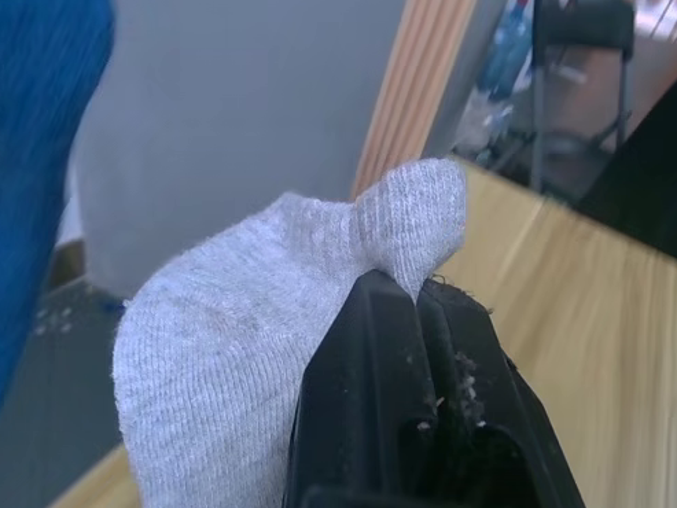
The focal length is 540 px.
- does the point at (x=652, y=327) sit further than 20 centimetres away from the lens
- yep
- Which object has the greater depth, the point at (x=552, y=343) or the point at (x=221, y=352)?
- the point at (x=552, y=343)
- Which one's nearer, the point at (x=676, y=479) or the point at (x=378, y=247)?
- the point at (x=378, y=247)
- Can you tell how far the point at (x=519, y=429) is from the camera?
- about 6.1 centimetres
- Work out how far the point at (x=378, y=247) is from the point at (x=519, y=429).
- about 4.6 centimetres
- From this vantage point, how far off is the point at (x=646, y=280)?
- about 35.0 centimetres
